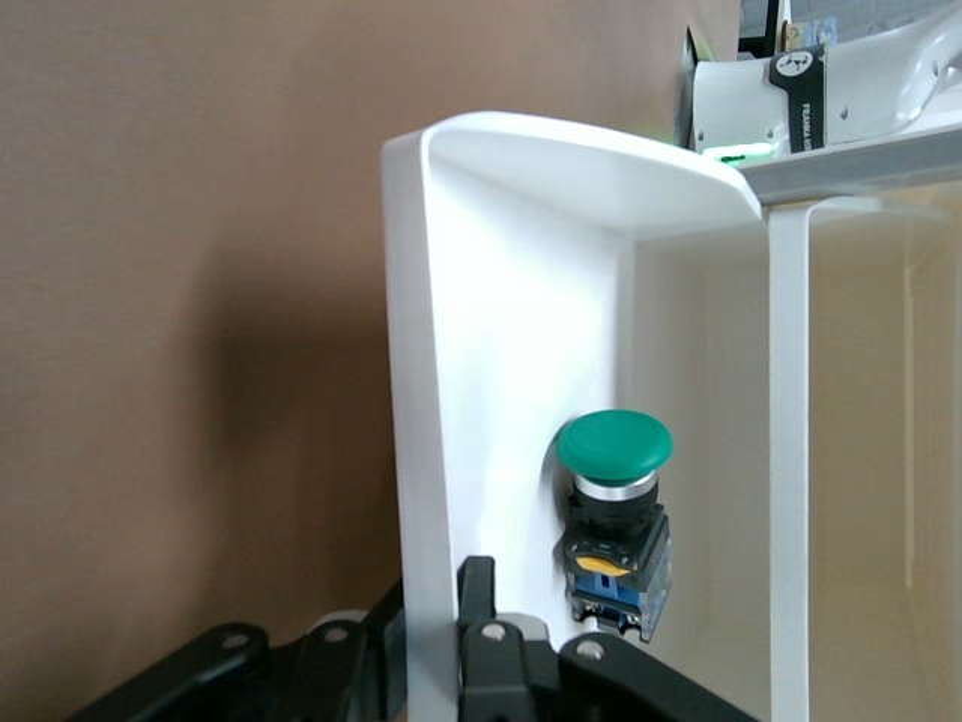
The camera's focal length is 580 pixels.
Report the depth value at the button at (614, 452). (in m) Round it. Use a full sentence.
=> The z-distance from the camera to the button at (614, 452) is 0.20 m.
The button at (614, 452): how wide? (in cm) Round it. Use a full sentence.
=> The real-world width of the button at (614, 452) is close to 4 cm.
